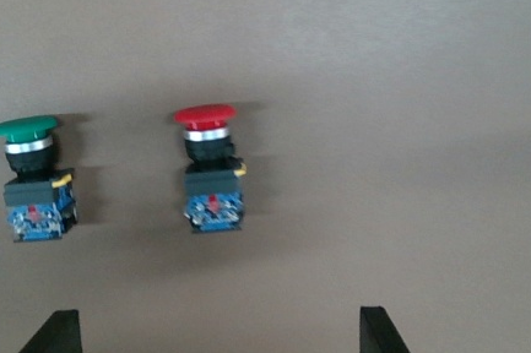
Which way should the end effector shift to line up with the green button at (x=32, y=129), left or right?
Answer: left
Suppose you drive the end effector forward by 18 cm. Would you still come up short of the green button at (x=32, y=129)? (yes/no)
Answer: no
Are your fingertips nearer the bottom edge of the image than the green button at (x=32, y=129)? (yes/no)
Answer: yes
